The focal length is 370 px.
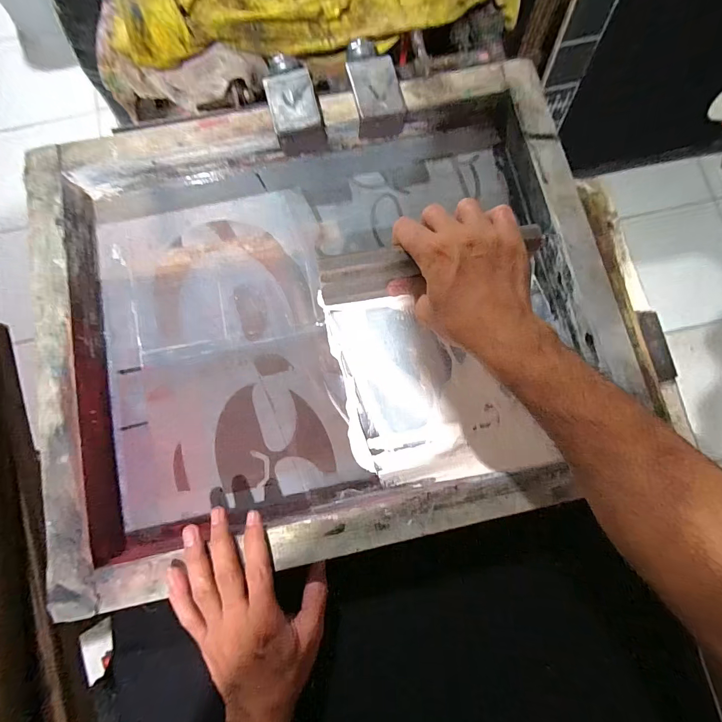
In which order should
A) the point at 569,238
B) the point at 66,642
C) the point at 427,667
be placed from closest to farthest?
the point at 569,238 → the point at 427,667 → the point at 66,642

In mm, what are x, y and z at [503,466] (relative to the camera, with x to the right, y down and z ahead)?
(145, 107, 381)

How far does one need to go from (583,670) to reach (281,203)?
62.1 cm

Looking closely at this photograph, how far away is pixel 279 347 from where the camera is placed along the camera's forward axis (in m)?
0.412

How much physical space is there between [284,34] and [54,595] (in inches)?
24.35

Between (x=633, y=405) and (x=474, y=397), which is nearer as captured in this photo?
(x=633, y=405)

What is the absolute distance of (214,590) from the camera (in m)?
0.322

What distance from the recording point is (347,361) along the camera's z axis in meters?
0.406

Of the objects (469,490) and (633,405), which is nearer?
(633,405)

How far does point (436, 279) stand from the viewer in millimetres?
283

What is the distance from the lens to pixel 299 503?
37.9 centimetres

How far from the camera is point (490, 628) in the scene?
45.1cm

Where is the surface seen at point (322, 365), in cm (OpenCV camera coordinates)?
(-4.2, 0.5, 40.7)

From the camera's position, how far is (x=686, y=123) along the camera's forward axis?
117.4 cm

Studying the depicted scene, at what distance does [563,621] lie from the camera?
0.426 metres

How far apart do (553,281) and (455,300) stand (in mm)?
203

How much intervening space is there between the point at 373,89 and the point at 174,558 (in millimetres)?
516

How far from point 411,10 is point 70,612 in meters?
0.707

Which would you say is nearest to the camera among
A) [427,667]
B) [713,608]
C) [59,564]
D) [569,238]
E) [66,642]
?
[713,608]

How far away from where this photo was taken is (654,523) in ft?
0.722

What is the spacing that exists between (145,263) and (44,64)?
5.270ft

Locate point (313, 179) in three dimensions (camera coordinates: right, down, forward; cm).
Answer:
(-5.7, -21.6, 44.6)

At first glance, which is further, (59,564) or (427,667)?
(427,667)
